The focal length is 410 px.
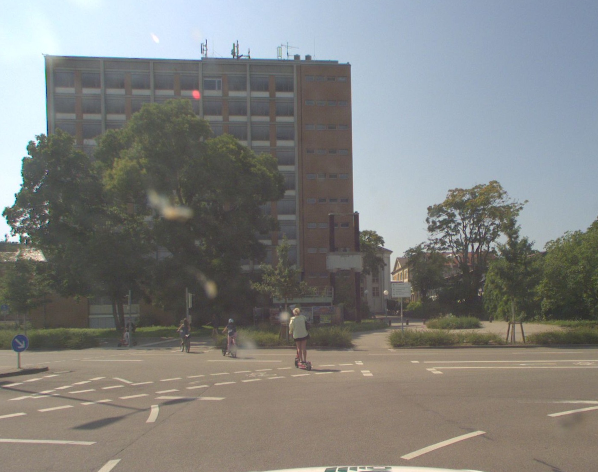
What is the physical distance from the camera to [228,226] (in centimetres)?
3845

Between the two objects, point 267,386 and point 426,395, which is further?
point 267,386

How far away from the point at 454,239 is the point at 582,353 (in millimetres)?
40158

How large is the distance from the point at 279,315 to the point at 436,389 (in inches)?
980

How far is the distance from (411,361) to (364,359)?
77.1 inches

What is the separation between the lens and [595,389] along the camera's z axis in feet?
23.6

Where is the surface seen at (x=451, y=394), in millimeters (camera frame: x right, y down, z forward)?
(2941, 2989, 7317)

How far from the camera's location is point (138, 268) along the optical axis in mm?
32581

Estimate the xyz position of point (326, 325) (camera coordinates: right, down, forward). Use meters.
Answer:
(2.27, 6.93, 31.82)

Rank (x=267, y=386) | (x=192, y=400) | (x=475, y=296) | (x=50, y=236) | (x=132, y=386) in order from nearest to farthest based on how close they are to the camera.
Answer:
(x=192, y=400)
(x=267, y=386)
(x=132, y=386)
(x=50, y=236)
(x=475, y=296)

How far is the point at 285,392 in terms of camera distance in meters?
8.37

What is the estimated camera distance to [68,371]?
14186 mm

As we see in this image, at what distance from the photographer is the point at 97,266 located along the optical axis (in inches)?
1234

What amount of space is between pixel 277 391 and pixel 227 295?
26983 millimetres

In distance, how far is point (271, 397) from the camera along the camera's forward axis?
7.80 meters

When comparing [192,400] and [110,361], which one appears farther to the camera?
[110,361]

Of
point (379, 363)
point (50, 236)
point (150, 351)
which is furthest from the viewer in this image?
point (50, 236)

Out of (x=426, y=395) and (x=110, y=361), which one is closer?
(x=426, y=395)

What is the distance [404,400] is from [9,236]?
36.7 m

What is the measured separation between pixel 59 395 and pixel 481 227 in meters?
56.1

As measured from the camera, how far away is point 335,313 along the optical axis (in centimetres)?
3319

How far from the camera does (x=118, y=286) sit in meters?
34.0

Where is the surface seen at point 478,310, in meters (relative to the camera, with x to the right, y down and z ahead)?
(22.59, 8.98, 48.71)
